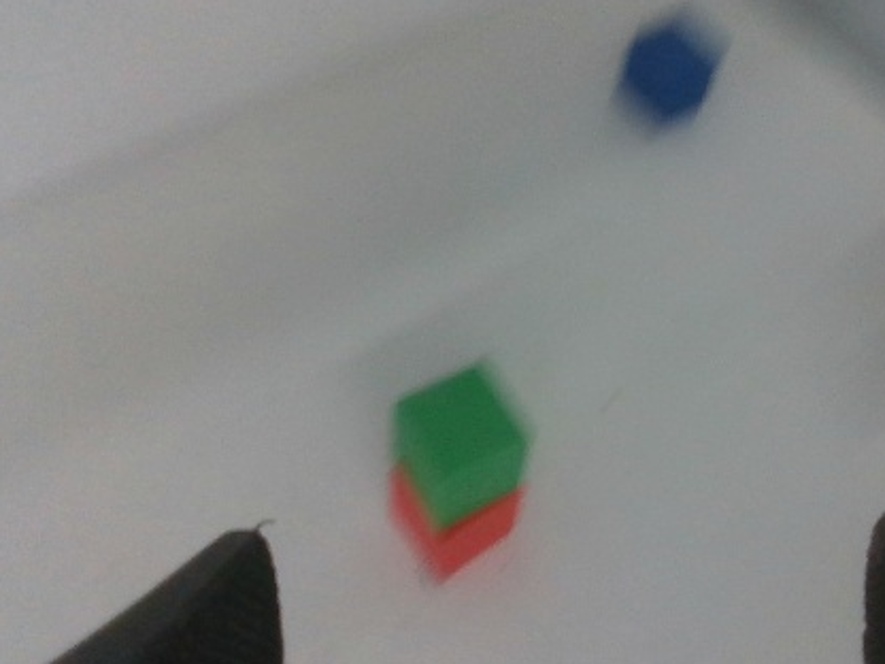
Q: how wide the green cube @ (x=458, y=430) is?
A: approx. 59 mm
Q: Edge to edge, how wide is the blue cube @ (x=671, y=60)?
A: approx. 68 mm
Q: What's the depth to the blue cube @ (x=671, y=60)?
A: approx. 699 mm
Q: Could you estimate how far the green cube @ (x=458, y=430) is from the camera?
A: approx. 448 mm
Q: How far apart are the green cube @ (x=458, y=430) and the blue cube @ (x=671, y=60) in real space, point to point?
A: approx. 377 mm
